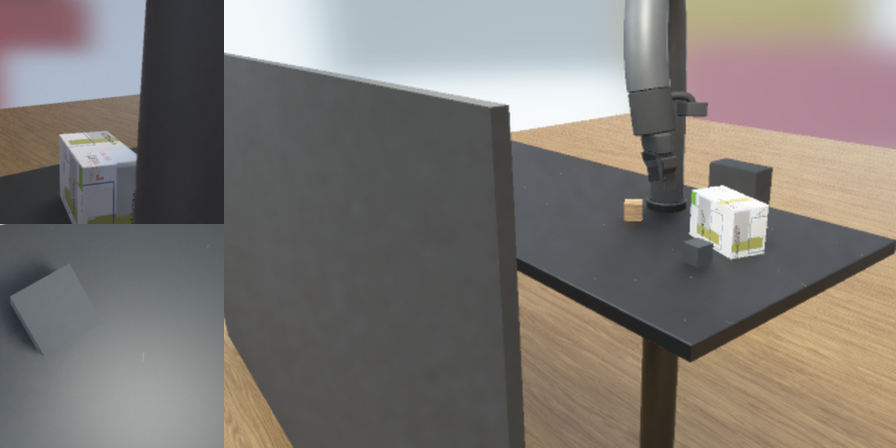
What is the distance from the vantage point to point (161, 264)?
269 millimetres

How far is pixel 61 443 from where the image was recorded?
0.251m

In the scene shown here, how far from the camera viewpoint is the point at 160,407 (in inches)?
10.56

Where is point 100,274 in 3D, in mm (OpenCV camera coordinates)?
(-8, -39, 259)

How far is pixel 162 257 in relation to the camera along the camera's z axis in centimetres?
27.0

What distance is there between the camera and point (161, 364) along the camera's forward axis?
269mm

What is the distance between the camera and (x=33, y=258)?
0.248 m

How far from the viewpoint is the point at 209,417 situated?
0.277m

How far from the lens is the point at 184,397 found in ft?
0.895

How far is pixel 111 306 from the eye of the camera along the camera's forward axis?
0.261 m
